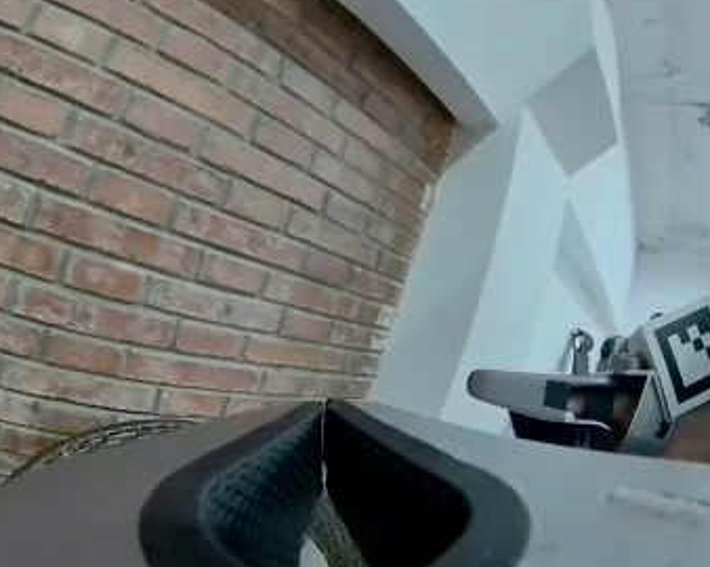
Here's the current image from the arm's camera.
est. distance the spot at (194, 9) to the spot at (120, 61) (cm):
14
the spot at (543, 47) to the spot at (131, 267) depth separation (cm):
15
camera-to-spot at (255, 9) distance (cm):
39
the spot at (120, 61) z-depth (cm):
30
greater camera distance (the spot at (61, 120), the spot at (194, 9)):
spot at (194, 9)
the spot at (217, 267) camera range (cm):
48
